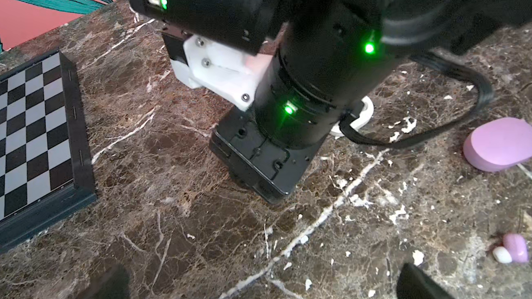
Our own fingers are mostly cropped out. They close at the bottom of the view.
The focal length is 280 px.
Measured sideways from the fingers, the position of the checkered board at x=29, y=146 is 284mm left.
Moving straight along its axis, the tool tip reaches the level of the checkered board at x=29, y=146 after 237mm.
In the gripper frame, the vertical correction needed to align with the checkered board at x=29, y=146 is 93mm down.
